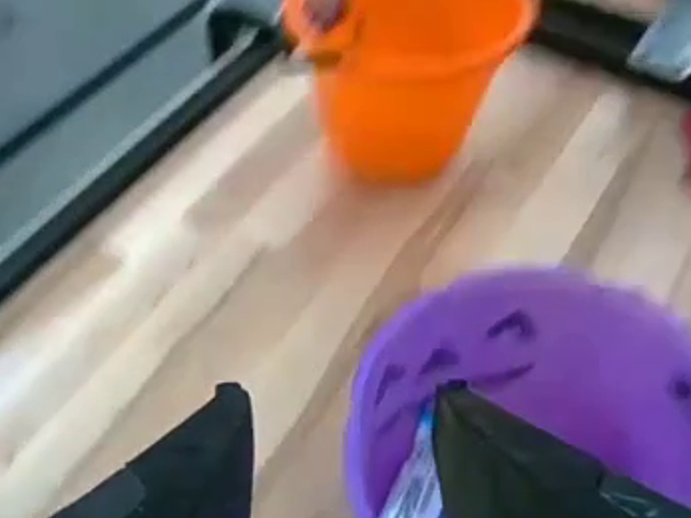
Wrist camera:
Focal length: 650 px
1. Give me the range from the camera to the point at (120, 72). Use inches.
76.7 in
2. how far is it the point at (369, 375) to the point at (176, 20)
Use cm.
208.3 cm
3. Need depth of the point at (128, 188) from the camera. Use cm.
52.0 cm
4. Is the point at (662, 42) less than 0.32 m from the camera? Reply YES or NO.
NO
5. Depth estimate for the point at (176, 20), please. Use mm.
2108 mm
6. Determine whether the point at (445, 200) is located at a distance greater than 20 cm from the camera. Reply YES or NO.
YES
